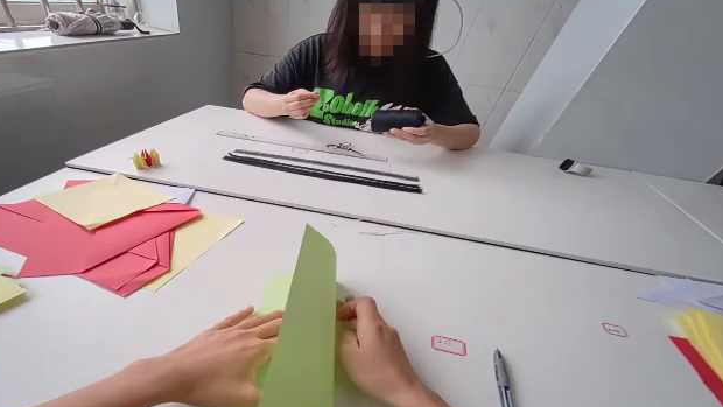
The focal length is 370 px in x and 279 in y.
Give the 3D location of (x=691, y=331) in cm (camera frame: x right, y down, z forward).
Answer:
(42.7, 22.7, 51.6)

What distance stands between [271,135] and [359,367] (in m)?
0.79

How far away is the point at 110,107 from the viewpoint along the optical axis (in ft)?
3.60

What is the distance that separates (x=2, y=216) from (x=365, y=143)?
2.518 ft

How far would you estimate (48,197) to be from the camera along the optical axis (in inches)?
20.35

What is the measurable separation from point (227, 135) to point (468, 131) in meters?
0.61

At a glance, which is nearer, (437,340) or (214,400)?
(214,400)

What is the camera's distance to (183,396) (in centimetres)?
23.2

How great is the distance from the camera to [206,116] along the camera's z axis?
98.9 cm

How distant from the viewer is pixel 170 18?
129.6cm

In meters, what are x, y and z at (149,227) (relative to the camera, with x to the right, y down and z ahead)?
(-0.300, 0.043, 0.485)

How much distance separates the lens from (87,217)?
47.8 cm

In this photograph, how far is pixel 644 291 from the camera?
58.8cm

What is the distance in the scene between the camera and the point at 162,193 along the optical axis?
0.58 meters

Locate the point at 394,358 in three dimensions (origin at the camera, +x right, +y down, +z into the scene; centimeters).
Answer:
(3.0, 17.8, 30.0)

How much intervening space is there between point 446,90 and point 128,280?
98.1 cm

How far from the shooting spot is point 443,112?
1.09 metres

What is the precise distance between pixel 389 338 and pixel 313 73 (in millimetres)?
988

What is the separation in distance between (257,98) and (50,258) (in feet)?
2.58
